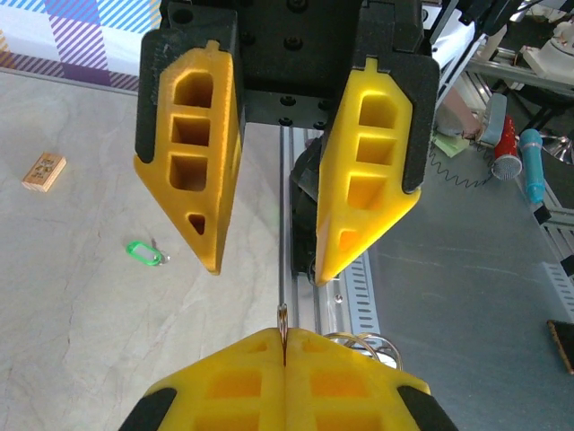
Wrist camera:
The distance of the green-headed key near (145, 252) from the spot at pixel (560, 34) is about 132 centimeters.
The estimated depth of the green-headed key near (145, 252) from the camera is 46 centimeters.
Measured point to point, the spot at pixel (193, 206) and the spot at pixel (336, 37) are 7 centimeters apart.
